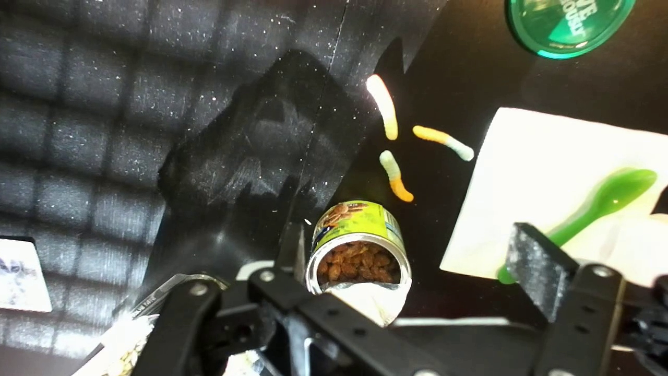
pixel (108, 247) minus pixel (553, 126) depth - 2.8 in
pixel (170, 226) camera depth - 14.7 in
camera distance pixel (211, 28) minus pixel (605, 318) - 8.3 in
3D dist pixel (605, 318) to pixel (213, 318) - 3.7 in
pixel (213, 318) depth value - 4.0 in
